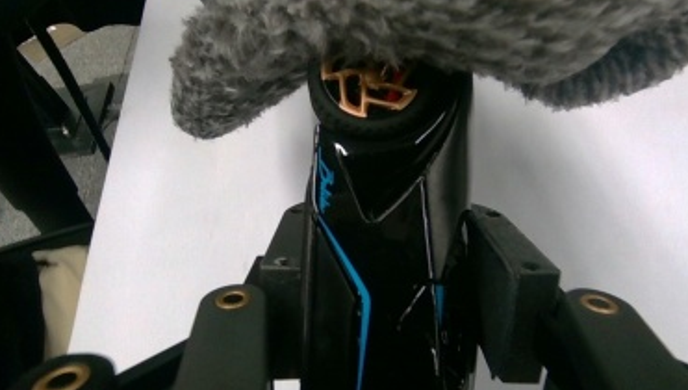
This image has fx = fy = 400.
**Question:** the depth at the point at column 349, row 350 in centimeters?
**Answer:** approx. 7.3 centimeters

**Question:** In this picture, how far from the camera is the point at column 371, row 292 in centimeters?
**Answer:** approx. 7.3 centimeters

**Question:** I'd like to know how much farther the point at column 232, row 260 is than the point at column 431, row 156 from where the camera is. Report lengths in centimeters.
**Answer:** approx. 9.5 centimeters

**Question:** Need to know if the point at column 95, row 147 is further from the camera than the point at column 399, row 216.
**Answer:** yes

**Question:** I need to know: is the point at column 449, row 119 over 5.1 centimeters from the camera?
**Answer:** yes

**Question:** What is the distance between the point at column 232, row 260 and the point at column 399, row 216, measured point to point in centimeters?
**Answer:** approx. 11.2 centimeters

